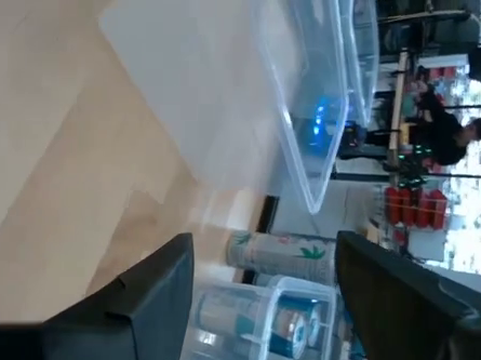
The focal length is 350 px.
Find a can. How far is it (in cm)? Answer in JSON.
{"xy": [289, 330], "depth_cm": 37.2}
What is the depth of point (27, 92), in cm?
24.1
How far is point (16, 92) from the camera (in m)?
0.235
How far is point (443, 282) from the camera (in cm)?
7.3
